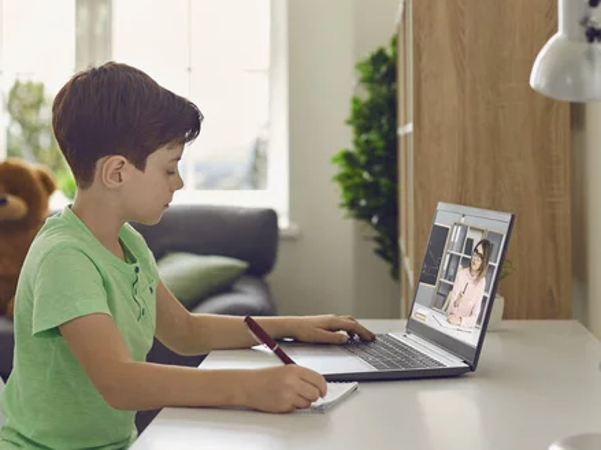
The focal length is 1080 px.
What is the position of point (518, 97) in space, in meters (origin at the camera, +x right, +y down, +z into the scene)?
(0.48, -0.28, 2.38)

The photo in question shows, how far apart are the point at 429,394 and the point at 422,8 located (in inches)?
46.8

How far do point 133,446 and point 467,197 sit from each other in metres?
1.38

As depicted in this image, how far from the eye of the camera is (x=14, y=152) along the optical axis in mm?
4457

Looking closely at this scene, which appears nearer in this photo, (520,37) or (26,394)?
(26,394)

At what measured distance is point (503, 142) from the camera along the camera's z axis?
7.85ft

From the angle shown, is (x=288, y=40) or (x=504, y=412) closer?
(x=504, y=412)

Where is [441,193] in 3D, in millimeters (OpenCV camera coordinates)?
(317, -71, 2418)

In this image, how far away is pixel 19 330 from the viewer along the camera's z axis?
61.2 inches

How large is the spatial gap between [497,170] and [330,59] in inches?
77.7

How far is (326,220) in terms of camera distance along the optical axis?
4.31 metres

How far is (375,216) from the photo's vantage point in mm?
3776

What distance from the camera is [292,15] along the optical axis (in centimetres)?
428

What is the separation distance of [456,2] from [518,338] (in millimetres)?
851

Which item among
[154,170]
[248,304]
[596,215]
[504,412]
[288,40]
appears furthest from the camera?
[288,40]

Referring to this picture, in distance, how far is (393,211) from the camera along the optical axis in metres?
3.74

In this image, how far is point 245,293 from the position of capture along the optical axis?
3513mm

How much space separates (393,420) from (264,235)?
8.67ft

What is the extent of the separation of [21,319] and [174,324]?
0.34m

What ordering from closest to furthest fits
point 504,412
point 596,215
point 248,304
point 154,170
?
point 504,412
point 154,170
point 596,215
point 248,304

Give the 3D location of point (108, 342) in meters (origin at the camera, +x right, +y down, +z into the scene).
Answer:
(-0.25, 0.15, 1.37)

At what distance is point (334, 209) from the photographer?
429 centimetres

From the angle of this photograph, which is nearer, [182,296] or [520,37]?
[520,37]
